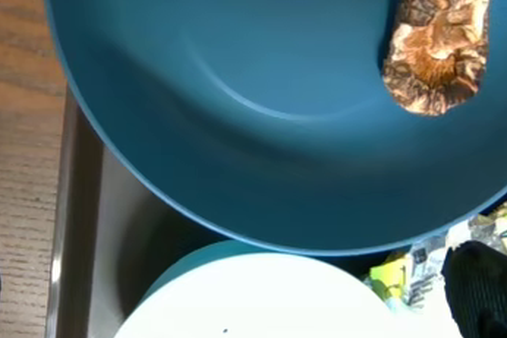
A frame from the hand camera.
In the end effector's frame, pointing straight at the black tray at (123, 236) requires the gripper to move down.
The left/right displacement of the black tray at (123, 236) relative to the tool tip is 4.2 cm left.
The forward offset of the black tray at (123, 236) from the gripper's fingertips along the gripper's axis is 8.7 cm.
